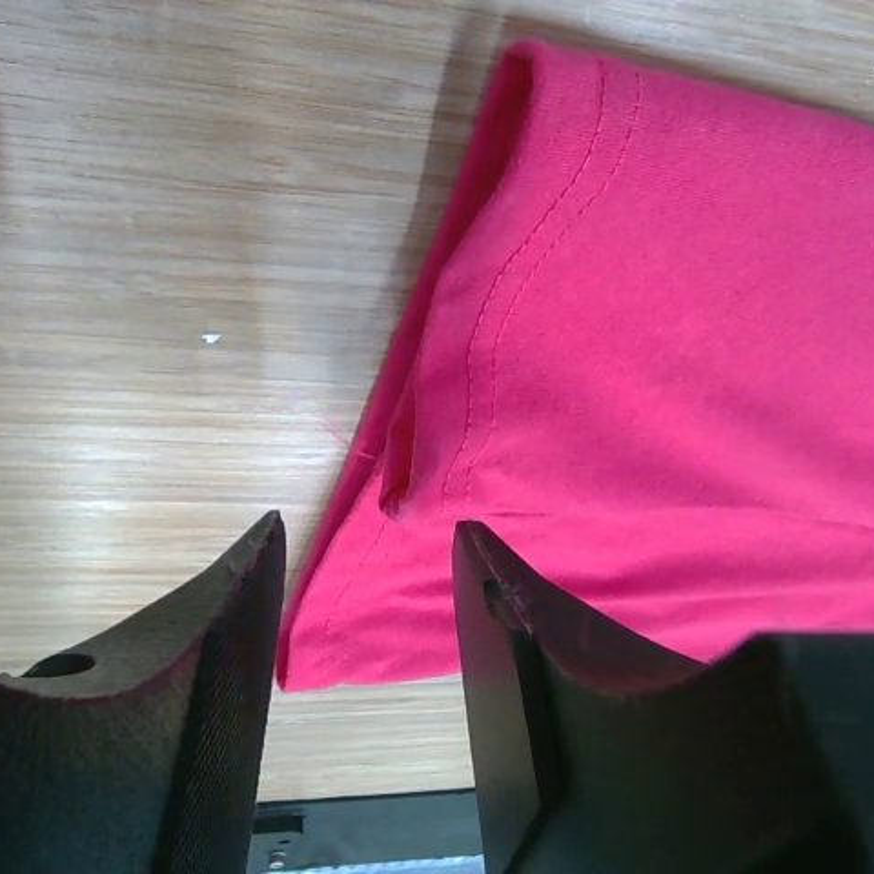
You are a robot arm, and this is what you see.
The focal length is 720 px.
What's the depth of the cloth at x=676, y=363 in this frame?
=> 17.8cm
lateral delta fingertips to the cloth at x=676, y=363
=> 7.5cm to the right
